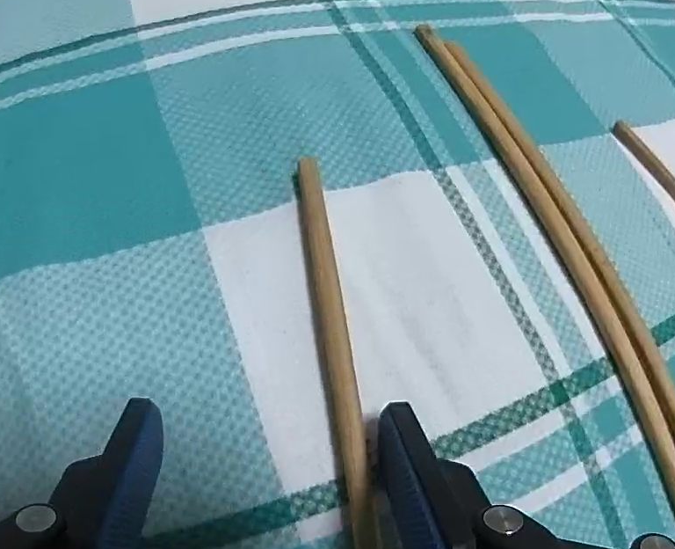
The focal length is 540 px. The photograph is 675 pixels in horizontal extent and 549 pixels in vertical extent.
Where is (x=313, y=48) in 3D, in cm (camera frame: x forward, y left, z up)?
(18.9, 0.7, 8.4)

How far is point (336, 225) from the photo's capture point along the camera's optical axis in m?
0.15

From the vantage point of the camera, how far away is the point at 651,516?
12.6cm

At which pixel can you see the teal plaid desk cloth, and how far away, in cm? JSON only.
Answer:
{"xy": [7, 150], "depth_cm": 14.7}

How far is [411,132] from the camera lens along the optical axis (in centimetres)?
17.6

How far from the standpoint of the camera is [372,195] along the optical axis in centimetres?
16.0

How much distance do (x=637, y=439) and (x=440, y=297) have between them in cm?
7.4

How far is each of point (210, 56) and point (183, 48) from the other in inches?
0.44

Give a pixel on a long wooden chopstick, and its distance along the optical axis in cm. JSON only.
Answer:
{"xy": [342, 388], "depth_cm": 12.8}

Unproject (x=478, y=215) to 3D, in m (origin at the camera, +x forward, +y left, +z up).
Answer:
(0.164, -0.044, 0.018)

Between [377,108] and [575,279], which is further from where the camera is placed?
[377,108]

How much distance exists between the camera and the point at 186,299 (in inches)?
5.30

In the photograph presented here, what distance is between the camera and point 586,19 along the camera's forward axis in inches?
9.64

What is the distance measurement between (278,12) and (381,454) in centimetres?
16.8

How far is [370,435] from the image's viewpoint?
0.13m

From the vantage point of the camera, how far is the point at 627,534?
122 mm

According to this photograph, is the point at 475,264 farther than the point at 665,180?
No

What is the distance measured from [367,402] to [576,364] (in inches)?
2.52

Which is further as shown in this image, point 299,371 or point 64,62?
point 64,62
